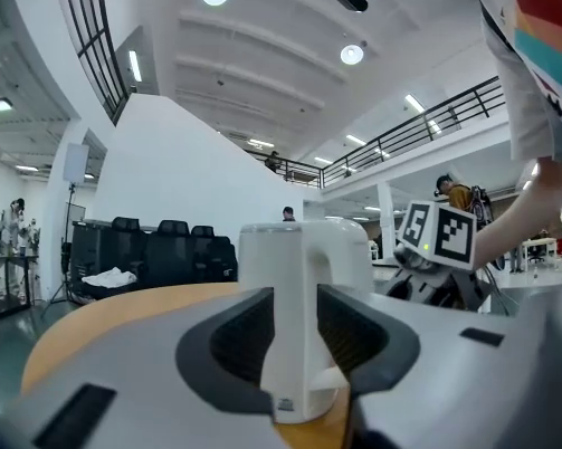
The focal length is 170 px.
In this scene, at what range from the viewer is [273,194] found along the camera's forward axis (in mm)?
3591

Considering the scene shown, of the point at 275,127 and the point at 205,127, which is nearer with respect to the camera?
the point at 205,127

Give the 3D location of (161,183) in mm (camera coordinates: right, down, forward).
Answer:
(-2140, -670, 2624)

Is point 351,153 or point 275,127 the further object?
point 275,127

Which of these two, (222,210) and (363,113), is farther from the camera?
(363,113)

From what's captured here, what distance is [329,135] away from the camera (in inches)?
250.46

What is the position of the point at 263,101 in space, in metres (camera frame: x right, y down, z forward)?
(-0.804, -4.930, 5.696)

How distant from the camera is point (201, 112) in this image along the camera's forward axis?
6047mm

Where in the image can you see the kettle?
[303,285]

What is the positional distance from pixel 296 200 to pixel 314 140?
4881 mm

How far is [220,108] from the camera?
5993 mm

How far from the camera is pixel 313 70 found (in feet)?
14.13

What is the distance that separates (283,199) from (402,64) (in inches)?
211.96

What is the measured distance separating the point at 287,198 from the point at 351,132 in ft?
17.60

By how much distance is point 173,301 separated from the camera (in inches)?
23.69

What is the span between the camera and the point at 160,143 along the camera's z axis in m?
2.60

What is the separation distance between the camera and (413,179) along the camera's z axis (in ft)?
11.34

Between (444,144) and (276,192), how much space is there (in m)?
3.74
